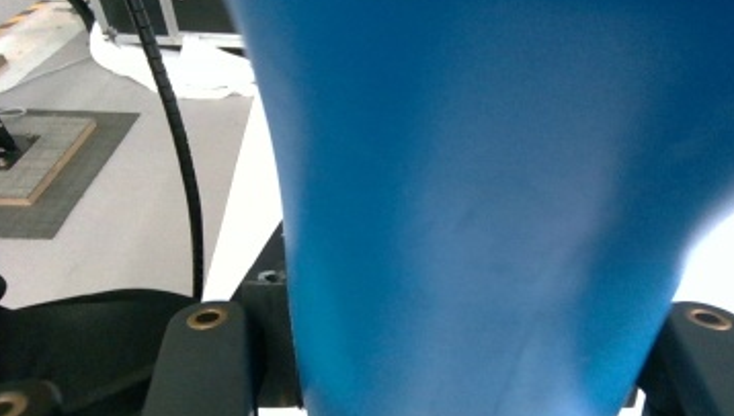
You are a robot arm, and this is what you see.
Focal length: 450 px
camera depth of the spot at pixel (76, 134) - 4.8 feet
the spot at pixel (64, 130) distance to camera - 4.8 feet
estimated depth of the spot at pixel (417, 380) - 0.2 feet
